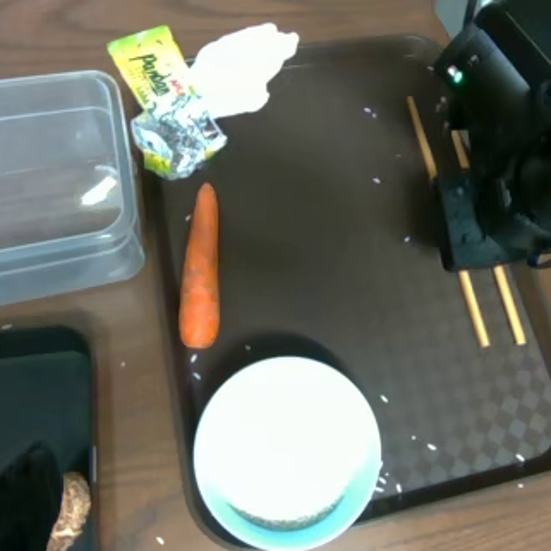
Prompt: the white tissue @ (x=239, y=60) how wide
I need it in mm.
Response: Looks like 67 mm.

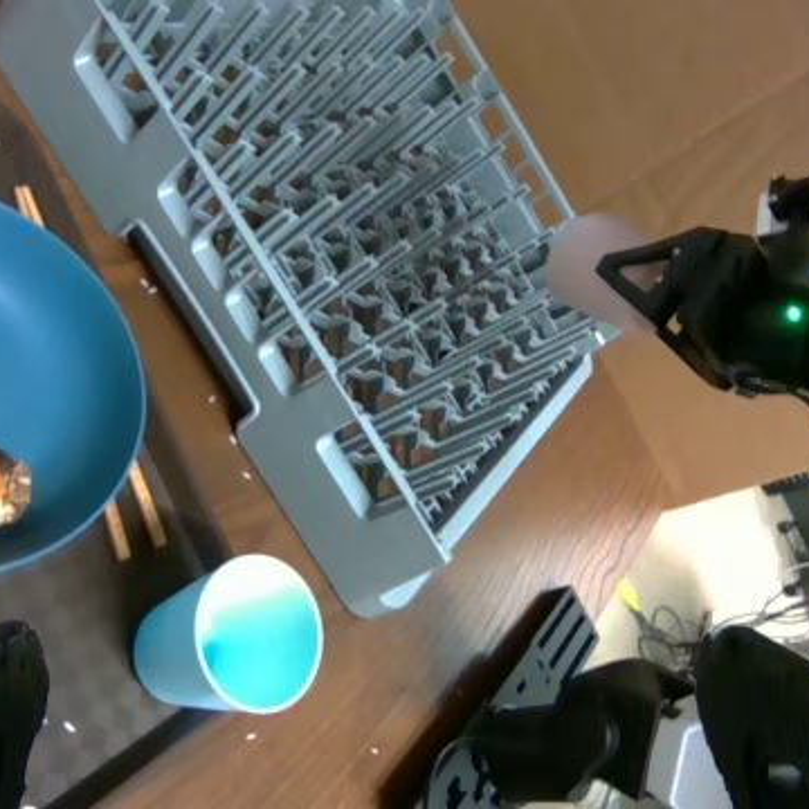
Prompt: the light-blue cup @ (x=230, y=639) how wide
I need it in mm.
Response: Looks like 97 mm.

